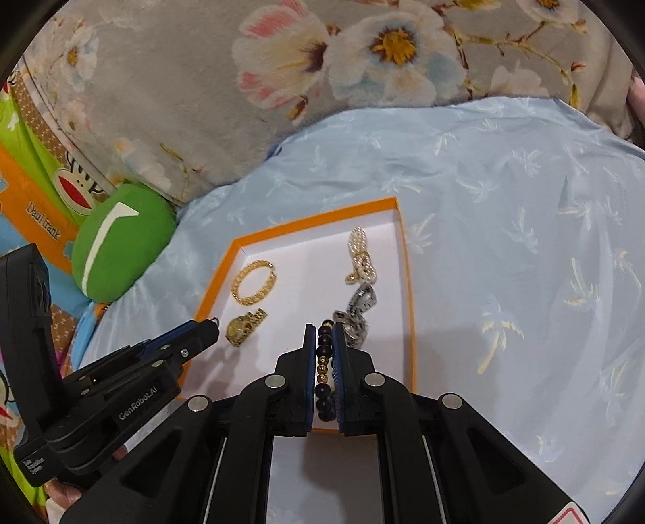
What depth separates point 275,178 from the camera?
39.5 centimetres

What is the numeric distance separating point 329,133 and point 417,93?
0.163 meters

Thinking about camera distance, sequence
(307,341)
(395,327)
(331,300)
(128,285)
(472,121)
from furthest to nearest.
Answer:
(128,285) → (472,121) → (331,300) → (395,327) → (307,341)

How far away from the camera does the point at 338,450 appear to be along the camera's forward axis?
0.131 m

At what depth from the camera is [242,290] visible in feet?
0.899

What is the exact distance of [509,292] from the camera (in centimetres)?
15.1

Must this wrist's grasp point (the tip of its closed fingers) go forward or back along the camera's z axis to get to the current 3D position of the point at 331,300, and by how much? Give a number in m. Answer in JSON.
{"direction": "forward", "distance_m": 0.089}

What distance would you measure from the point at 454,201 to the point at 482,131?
0.436ft

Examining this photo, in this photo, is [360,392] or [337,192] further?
[337,192]

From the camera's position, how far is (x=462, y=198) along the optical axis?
228 millimetres

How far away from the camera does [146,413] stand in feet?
0.243

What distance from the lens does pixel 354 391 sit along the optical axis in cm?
7.6

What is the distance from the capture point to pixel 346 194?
1.038 feet

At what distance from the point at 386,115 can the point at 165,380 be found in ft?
1.325

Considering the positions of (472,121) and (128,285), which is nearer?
(472,121)

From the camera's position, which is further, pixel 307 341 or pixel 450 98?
pixel 450 98

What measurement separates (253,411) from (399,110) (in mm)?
406

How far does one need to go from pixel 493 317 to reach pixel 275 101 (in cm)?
42.8

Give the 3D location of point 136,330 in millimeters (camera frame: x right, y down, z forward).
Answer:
(-317, 100, 327)

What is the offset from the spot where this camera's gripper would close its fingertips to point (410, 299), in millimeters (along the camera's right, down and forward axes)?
(54, -19, 23)

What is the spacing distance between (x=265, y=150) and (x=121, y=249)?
0.415m

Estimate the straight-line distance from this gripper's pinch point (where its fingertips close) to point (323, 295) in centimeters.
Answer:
9.8

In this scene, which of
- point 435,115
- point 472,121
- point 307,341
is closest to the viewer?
point 307,341

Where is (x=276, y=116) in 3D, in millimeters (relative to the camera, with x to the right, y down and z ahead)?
(-84, -273, 376)

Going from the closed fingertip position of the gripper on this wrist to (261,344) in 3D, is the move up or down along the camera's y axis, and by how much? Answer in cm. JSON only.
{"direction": "down", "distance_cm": 3.0}

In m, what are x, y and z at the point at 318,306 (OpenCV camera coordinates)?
(-0.005, 0.031, 0.220)

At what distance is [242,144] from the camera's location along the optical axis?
0.425 m
